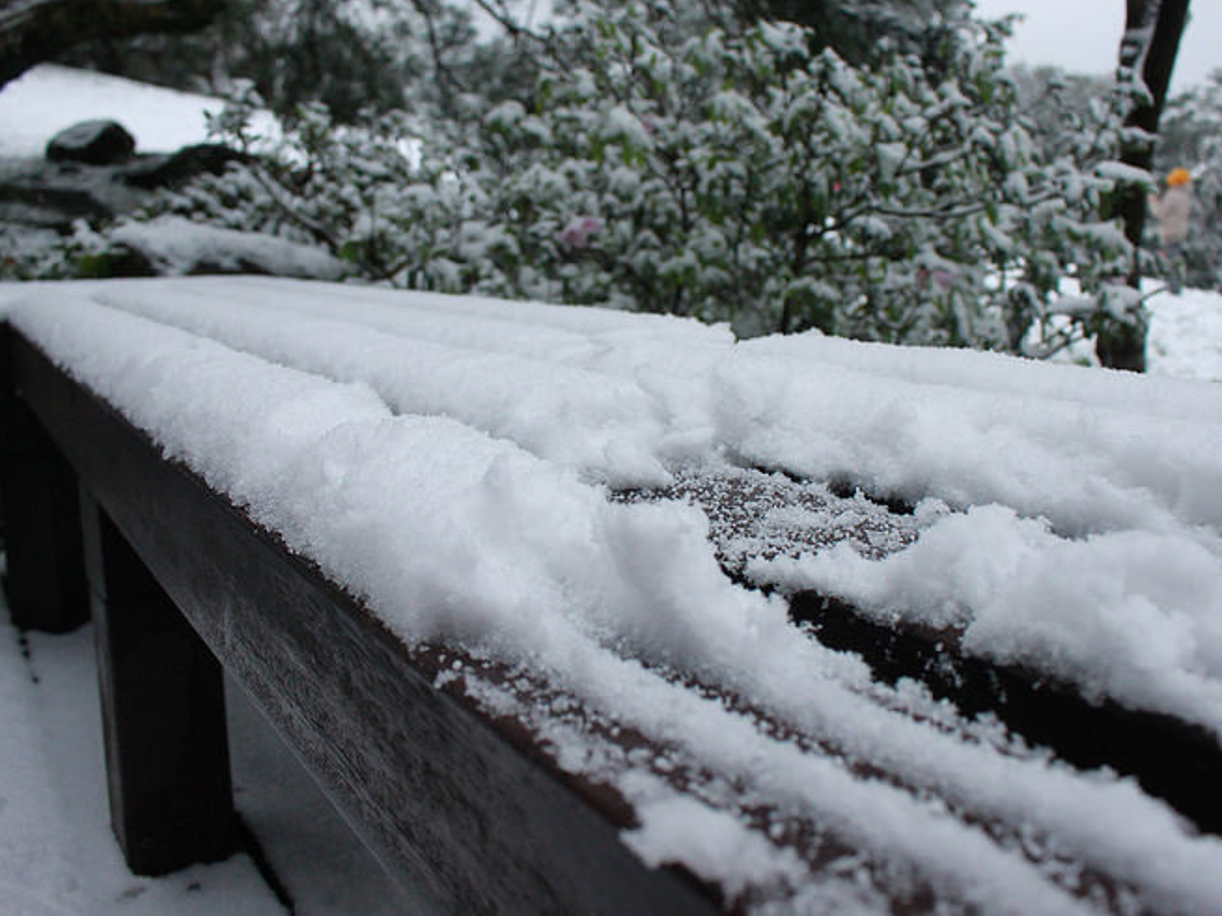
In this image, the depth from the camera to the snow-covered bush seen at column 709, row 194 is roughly 2.71 m.
